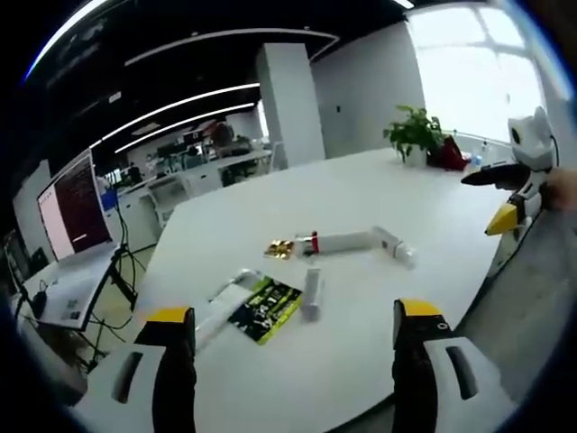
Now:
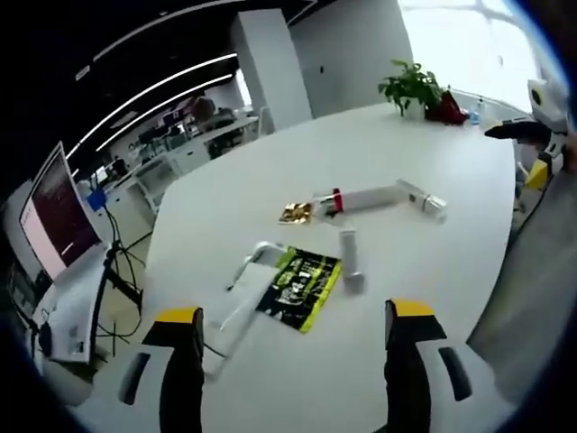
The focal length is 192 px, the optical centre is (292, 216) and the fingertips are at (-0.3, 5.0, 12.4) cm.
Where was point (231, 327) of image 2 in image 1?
[204, 329]
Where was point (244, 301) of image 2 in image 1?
[219, 312]
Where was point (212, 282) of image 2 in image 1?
[198, 293]
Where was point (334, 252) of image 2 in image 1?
[301, 285]
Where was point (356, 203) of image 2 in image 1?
[332, 246]
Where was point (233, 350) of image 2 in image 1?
[202, 348]
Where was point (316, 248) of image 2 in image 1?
[287, 280]
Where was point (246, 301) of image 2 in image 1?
[221, 312]
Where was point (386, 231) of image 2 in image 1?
[352, 272]
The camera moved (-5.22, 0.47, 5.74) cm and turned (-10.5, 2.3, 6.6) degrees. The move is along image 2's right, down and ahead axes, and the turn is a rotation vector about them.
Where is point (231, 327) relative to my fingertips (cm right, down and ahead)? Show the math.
Match in image 1: (204, 329)
Lens distortion: too large to triangulate
Depth by eye: about 22.8 cm
Right of the camera: about -8.7 cm
Down from the camera: about 15.8 cm
Offset = (right, down, depth) - fingertips = (-8.7, 15.8, 22.8) - (-0.3, 5.0, 12.4) = (-8.4, 10.8, 10.4) cm
Would the fingertips close on that exact spot? no
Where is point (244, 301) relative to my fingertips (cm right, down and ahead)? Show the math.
Match in image 1: (219, 312)
Lens distortion: too large to triangulate
Depth by eye: about 25.7 cm
Right of the camera: about -7.1 cm
Down from the camera: about 12.6 cm
Offset = (right, down, depth) - fingertips = (-7.1, 12.6, 25.7) - (-0.3, 5.0, 12.4) = (-6.8, 7.6, 13.3) cm
Would the fingertips close on that exact spot? no
